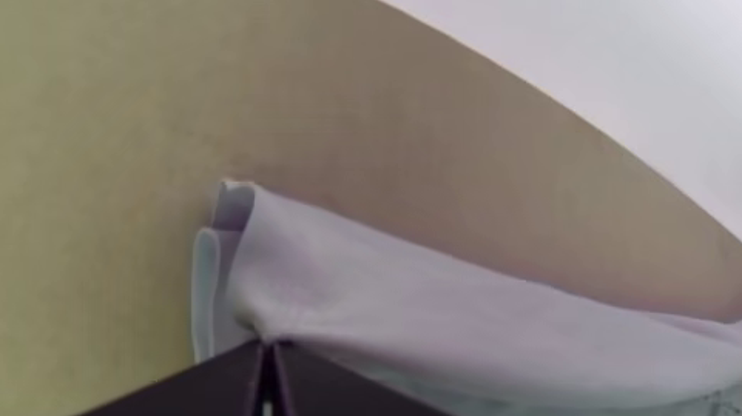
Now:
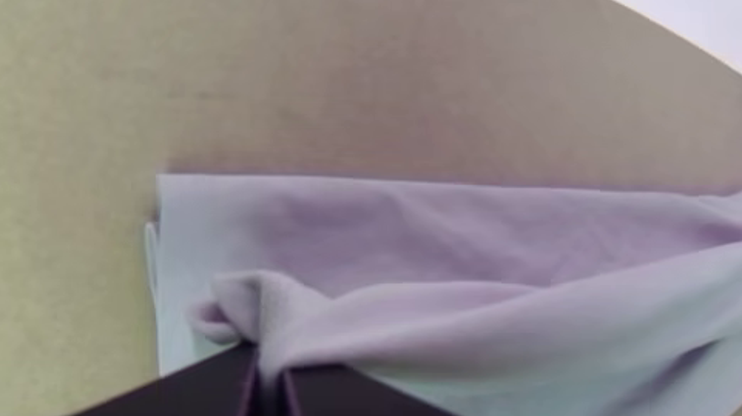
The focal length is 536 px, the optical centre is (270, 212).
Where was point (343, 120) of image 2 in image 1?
[378, 216]
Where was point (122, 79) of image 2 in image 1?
[190, 135]
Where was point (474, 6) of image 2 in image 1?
[500, 131]
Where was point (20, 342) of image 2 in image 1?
[52, 367]
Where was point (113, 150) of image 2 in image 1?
[173, 200]
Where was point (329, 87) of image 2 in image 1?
[370, 183]
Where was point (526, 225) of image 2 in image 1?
[521, 336]
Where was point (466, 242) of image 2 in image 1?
[470, 344]
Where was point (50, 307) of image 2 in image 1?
[88, 338]
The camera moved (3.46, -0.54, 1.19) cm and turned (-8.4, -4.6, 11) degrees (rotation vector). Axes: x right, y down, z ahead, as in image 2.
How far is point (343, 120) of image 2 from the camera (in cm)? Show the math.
Match in image 1: (378, 216)
Lens distortion: small
Corrected for the turn = (378, 216) rotated by (8.4, 4.6, -11) degrees = (416, 111)
Disparity in x = 416 - 343 = 73 px
Pixels from centre = 416 - 270 = 146 px
Depth = (focal length * move right - pixels from centre * move ahead) / disparity = (536 * 3.46 - 146 * 1.19) / 73 = (1854.56 - 173.74) / 73 = 1680.82 / 73 = 23.0 cm
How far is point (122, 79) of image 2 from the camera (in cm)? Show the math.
Match in image 1: (190, 135)
Lens distortion: too large to triangulate
Estimated depth ~ 20.4 cm
